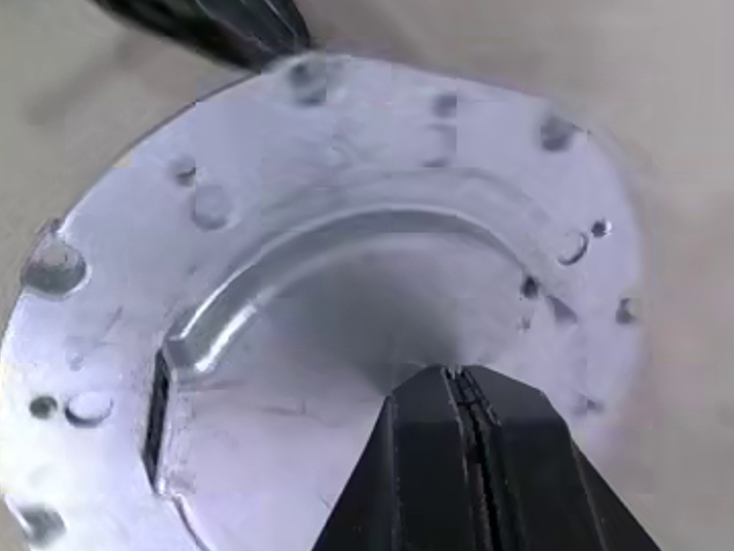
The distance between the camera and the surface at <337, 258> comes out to ten centimetres.
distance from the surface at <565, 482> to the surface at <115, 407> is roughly six centimetres
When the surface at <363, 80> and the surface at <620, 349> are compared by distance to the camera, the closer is the surface at <363, 80>.
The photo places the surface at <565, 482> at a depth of seven centimetres.
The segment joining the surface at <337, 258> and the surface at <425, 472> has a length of four centimetres.
